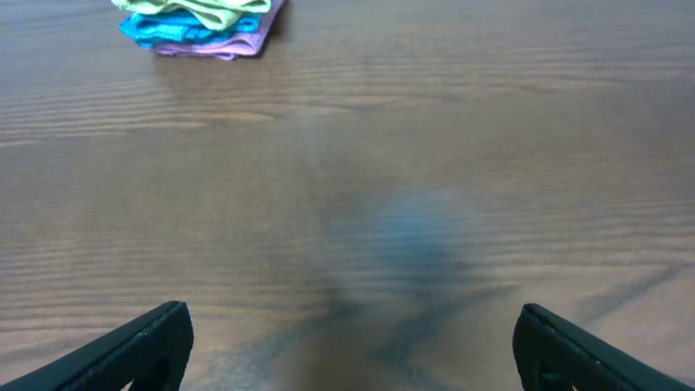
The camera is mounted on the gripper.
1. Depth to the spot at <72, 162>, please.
I'd say 30.8cm.
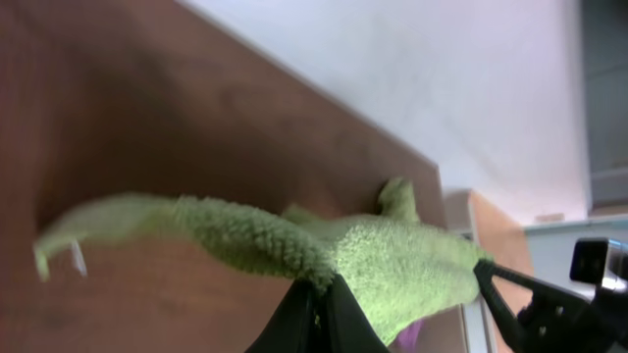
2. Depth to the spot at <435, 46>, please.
I'd say 51.9cm.
